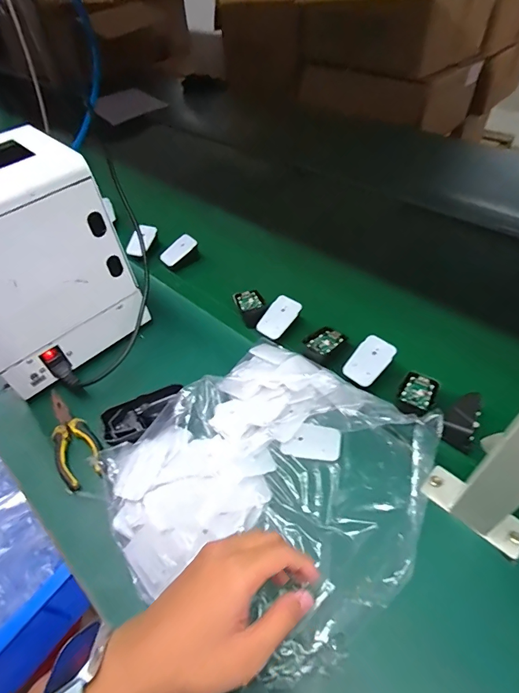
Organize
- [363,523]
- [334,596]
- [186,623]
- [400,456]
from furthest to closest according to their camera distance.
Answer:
[400,456], [363,523], [334,596], [186,623]

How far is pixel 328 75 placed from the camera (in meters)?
1.43

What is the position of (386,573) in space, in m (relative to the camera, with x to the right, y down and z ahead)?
(0.123, 0.220, 0.394)

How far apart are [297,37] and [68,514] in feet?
5.57

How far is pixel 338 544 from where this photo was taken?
412 mm

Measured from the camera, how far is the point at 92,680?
265 millimetres

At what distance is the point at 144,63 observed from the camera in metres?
1.74

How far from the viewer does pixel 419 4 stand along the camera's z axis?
3.656 feet

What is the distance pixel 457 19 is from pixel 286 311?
1277mm

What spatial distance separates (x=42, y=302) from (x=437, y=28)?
1.40 metres

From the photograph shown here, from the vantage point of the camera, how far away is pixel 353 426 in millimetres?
439

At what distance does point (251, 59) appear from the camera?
1592 millimetres

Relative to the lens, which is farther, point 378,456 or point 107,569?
point 378,456

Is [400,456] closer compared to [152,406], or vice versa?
[400,456]

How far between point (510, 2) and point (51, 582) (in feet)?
6.64

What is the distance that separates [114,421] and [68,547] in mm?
144

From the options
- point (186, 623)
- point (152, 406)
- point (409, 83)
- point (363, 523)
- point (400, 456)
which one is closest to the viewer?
point (186, 623)

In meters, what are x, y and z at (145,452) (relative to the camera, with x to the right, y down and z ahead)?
(-0.131, 0.121, 0.455)

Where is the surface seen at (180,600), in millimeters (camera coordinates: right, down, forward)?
(-56, 180, 287)

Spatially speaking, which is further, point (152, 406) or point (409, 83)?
point (409, 83)

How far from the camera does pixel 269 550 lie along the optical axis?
1.001 ft

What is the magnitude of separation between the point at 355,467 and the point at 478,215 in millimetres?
569

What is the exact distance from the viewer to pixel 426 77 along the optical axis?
1.28 metres
